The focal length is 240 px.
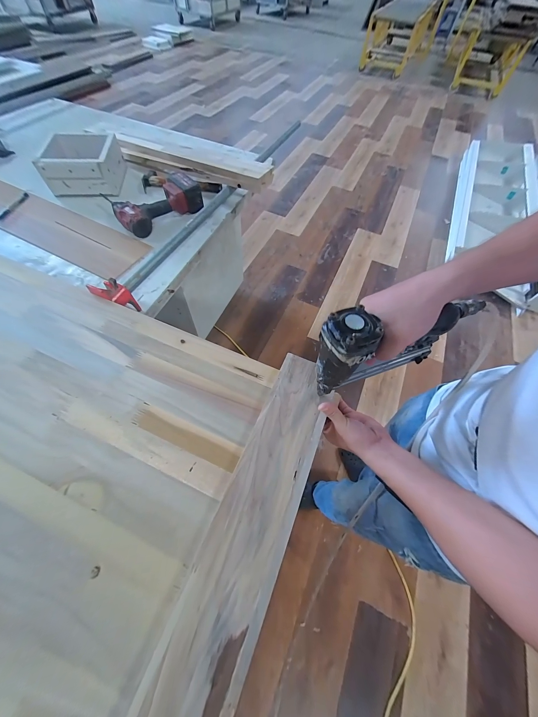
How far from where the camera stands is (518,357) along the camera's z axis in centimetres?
141.6

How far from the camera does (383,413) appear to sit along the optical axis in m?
1.241

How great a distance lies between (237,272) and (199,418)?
131.8cm

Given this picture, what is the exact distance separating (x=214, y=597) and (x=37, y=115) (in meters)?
1.619

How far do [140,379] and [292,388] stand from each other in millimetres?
263

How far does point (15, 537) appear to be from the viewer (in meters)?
0.305

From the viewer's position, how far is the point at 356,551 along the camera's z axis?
98.3 centimetres

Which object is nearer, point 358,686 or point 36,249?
point 36,249

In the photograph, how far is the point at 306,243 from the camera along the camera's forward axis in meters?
1.849

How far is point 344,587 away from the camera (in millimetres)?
926

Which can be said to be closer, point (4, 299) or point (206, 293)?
point (4, 299)

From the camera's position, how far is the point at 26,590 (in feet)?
0.930

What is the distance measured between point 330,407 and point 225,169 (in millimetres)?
791

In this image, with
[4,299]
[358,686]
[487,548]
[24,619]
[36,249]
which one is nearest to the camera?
[487,548]

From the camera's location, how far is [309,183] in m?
2.206

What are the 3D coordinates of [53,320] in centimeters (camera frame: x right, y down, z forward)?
(-41.2, -7.3, 46.2)

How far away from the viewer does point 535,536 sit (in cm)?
23.2

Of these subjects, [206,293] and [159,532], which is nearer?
[159,532]

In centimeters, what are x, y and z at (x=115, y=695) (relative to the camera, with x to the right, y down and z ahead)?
(-15.5, 34.0, 24.4)

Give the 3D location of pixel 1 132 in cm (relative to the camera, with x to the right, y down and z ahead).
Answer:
(-98.4, -83.1, 89.0)

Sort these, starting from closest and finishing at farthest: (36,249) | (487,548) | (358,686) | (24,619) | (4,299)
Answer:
1. (487,548)
2. (24,619)
3. (4,299)
4. (36,249)
5. (358,686)

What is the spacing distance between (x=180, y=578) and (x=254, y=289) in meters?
1.469

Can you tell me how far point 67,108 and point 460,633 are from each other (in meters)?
2.515
